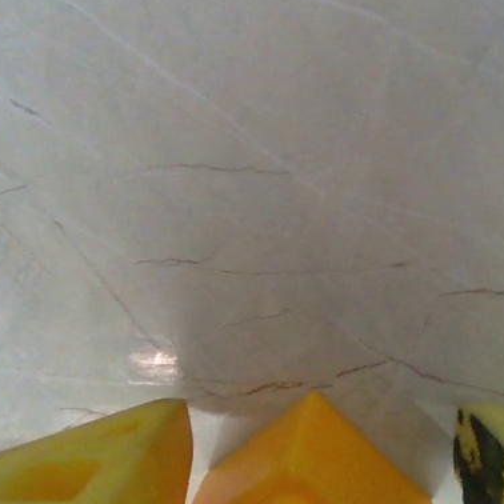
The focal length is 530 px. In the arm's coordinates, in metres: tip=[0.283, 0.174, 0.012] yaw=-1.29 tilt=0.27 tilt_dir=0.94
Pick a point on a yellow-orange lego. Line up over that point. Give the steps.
Yellow-orange lego: at (308, 483)
Where the gripper would land: (323, 425)
Error right in the image ≈ 0.000 m
Error up in the image ≈ 0.001 m
Image right, in the arm's axes = (cos(yaw), sin(yaw)) = (cos(-1.29), sin(-1.29)) = (0.277, -0.961)
Image up, in the arm's axes = (-sin(yaw), cos(yaw)) = (0.961, 0.277)
Move = error right × image right + error up × image up = 0.000 × (0.277, -0.961) + 0.001 × (0.961, 0.277) = (0.001, 0.000) m
Target = tip + move = (0.283, 0.174) + (0.001, 0.000) = (0.284, 0.174) m
Length of the move = √(0.001² + 0.000²) = 0.001 m
Lined up before the move (within 0.02 m)? 0.001 < 0.02, so yes
